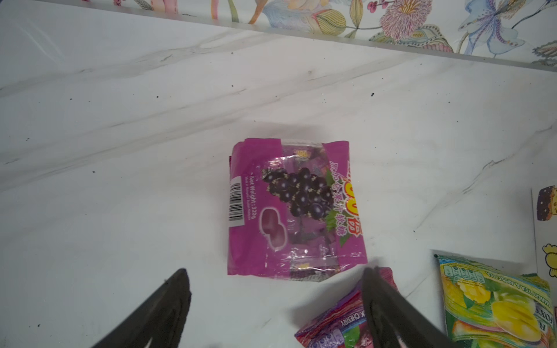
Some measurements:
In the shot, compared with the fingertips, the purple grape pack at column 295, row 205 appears higher.
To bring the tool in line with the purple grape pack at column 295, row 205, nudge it right.
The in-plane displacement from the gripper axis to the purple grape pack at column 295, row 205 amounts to 0.8 inches to the right and 1.2 inches down.
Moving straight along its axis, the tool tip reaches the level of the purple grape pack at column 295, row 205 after 3.9 inches.
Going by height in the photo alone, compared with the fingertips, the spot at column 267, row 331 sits lower.
